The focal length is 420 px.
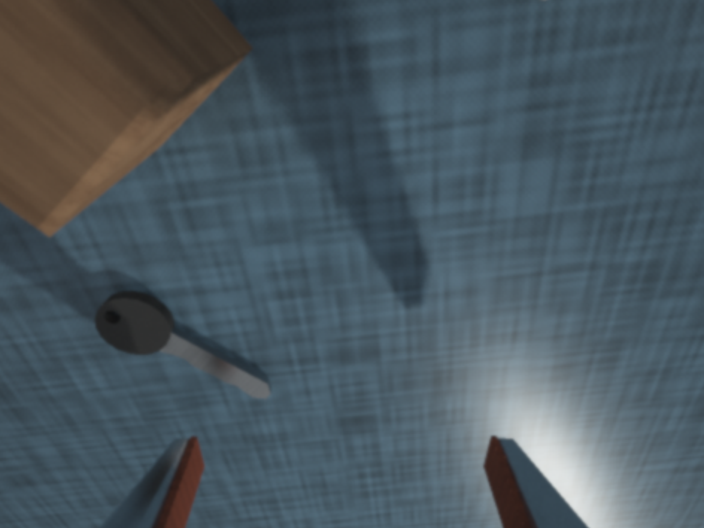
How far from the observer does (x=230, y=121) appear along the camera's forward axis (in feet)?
0.275

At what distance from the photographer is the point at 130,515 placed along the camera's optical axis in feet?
0.272

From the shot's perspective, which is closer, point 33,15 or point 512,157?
point 33,15

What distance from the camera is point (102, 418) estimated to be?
125 mm

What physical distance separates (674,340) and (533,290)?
48 mm

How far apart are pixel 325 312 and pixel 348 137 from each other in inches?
1.76

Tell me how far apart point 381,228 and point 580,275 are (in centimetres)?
5.3

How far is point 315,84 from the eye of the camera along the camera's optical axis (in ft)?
0.266

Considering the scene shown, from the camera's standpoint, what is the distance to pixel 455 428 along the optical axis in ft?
0.444

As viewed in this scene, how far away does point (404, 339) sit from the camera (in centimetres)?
11.5

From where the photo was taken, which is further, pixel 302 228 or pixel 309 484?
pixel 309 484

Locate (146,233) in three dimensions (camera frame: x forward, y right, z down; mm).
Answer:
(95, -47, -7)

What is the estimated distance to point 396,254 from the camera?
101 millimetres

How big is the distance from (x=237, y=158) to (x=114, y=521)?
0.250ft

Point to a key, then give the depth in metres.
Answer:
[158,333], 0.106 metres

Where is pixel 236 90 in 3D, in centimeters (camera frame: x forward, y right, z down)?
(8.1, -2.2, -3.3)

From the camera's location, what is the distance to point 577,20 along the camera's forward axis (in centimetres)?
7.8

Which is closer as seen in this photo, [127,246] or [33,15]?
[33,15]

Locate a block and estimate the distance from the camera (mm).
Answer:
[81, 85], 41 mm
